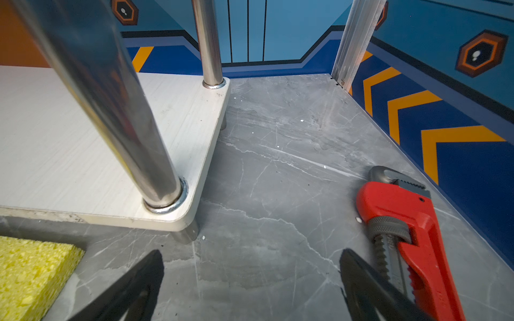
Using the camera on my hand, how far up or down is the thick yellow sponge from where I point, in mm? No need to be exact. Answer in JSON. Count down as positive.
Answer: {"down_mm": 51}
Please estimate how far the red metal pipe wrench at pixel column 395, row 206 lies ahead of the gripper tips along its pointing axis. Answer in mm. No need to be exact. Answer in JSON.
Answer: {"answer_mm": 75}
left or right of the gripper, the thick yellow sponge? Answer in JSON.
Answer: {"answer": "left"}
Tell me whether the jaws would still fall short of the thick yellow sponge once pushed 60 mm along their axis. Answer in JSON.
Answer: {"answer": false}
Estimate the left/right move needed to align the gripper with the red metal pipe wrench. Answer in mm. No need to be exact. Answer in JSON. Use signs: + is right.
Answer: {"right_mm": 139}
